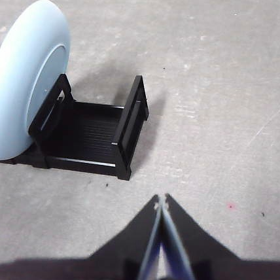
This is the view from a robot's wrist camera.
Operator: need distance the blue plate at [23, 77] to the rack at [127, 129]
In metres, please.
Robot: 0.135 metres
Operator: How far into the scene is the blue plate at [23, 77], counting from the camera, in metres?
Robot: 0.296 metres
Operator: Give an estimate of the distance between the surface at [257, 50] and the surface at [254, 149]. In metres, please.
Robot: 0.218 metres
